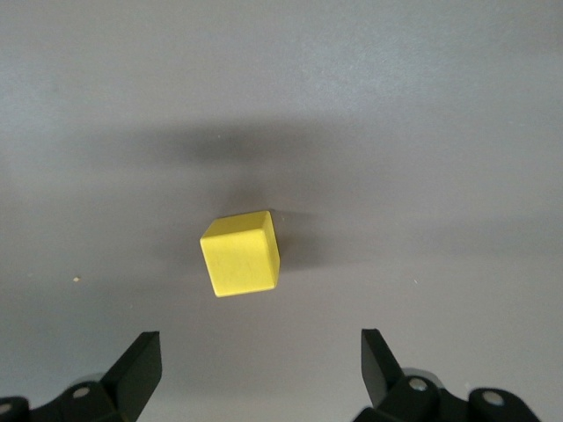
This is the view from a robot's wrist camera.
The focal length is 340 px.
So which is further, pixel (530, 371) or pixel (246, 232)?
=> Pixel (530, 371)
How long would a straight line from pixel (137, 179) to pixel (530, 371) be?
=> 15.9 inches
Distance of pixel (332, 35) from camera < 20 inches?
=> Yes
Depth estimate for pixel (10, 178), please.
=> 11.6 inches
